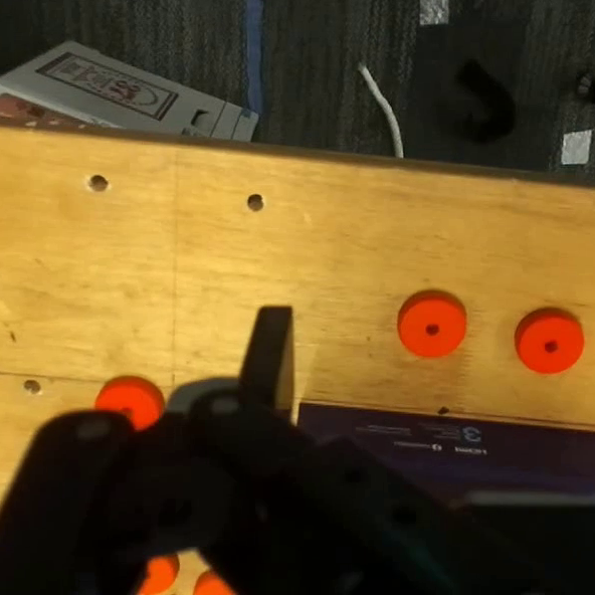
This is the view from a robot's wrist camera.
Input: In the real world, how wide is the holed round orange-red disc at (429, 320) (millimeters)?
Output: 36 millimeters
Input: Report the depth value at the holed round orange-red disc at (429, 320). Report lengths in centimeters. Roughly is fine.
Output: 39 centimeters
